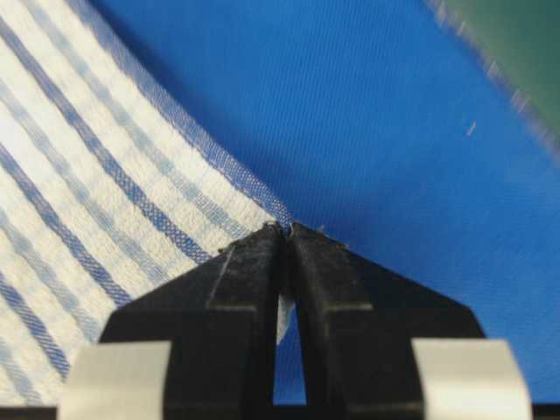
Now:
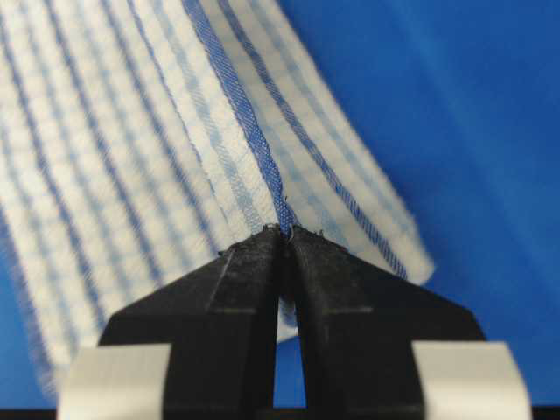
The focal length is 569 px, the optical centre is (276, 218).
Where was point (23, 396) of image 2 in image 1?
out of view
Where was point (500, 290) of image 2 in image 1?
out of view
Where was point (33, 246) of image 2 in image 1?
out of view
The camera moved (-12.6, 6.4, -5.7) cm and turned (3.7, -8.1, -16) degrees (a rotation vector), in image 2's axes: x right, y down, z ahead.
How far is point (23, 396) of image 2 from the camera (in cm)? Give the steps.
In image 1: out of view, so can't triangulate
Depth by eye ~ 23.3 cm
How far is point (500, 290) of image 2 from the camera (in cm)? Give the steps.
In image 1: out of view, so can't triangulate
Depth by eye ~ 23.6 cm
